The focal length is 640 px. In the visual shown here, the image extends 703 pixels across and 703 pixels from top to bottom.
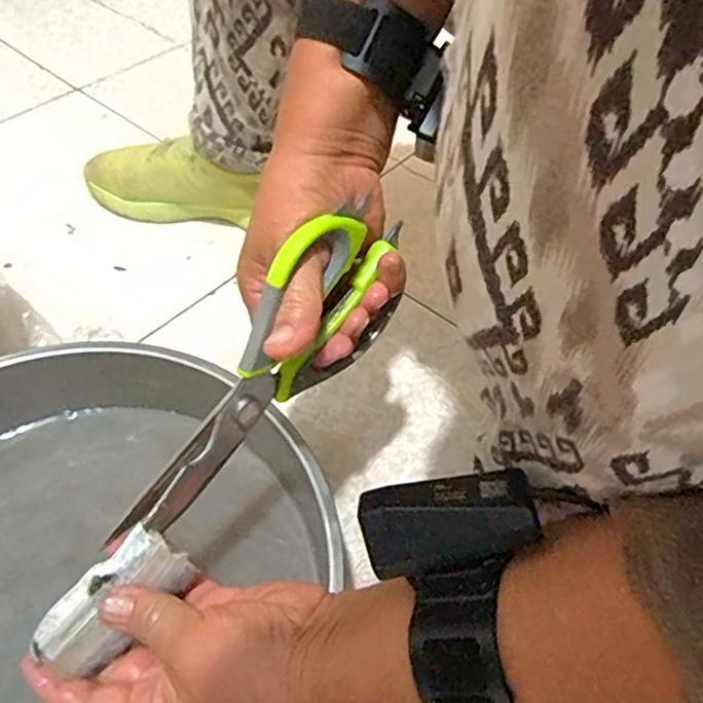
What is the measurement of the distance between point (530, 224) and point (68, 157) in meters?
0.732

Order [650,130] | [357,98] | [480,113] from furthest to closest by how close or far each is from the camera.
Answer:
[357,98]
[480,113]
[650,130]

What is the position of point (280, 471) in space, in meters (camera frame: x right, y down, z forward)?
(-0.048, 0.081, 0.435)

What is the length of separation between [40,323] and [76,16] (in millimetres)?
641

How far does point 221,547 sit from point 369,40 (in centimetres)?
30.8

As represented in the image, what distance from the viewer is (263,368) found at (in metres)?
0.315

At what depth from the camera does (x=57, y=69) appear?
861mm

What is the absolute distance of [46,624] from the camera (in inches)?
11.82

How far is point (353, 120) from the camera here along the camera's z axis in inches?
12.65

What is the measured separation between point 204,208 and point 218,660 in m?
0.488

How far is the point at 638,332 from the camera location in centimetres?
14.9

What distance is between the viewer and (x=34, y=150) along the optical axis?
750 mm

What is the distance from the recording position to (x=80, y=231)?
66.7 centimetres

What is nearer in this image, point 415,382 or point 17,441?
point 17,441

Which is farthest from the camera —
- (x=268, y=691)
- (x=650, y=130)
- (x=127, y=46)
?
(x=127, y=46)

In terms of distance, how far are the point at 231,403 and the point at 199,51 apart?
1.102 ft

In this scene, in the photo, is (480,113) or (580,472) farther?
(580,472)

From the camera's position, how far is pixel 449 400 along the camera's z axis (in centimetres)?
55.7

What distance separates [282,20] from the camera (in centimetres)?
44.8

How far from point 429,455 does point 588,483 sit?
28.8 centimetres

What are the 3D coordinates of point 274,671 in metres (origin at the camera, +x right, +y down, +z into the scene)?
(-0.032, 0.135, 0.271)

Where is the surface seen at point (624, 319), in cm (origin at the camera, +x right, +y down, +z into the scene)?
(6.3, -0.7, 14.8)
